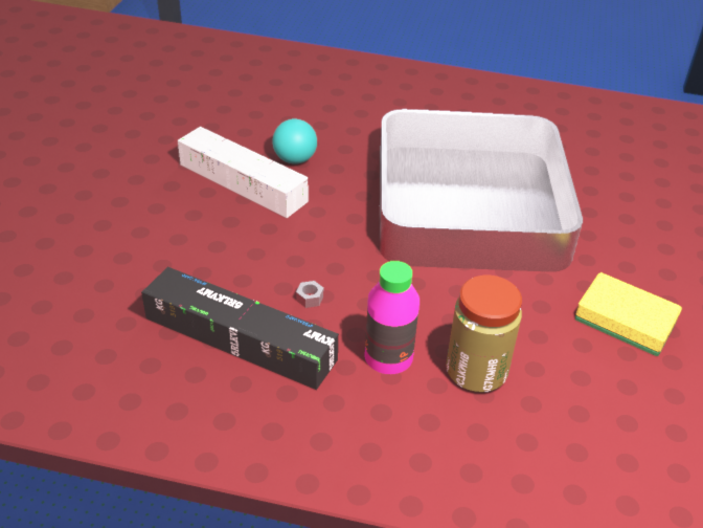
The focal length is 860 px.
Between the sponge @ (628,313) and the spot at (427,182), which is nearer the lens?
The sponge @ (628,313)
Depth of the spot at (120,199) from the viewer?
104.5 cm
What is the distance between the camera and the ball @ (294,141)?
107.1 cm
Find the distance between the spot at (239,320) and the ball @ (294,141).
30.9 cm
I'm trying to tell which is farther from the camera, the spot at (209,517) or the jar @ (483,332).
The spot at (209,517)
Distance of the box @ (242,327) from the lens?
83.7 cm
